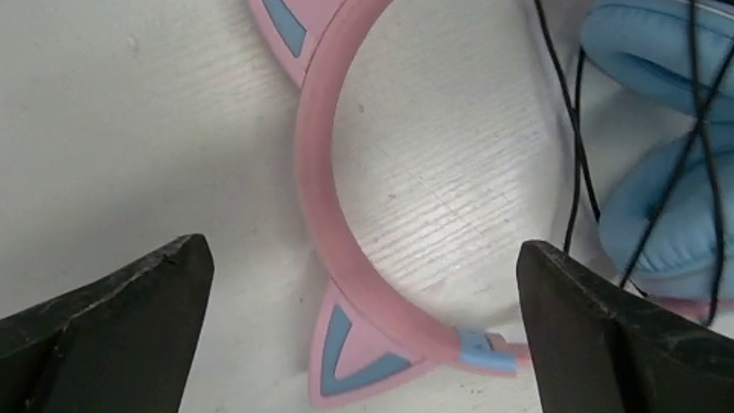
**Question:** How far would the fingers have to move in a straight line to touch the pink cat-ear headband near (319, 118) (cm)? No need to be exact. Tell me briefly.
**Answer:** Around 9 centimetres to the pink cat-ear headband near (319, 118).

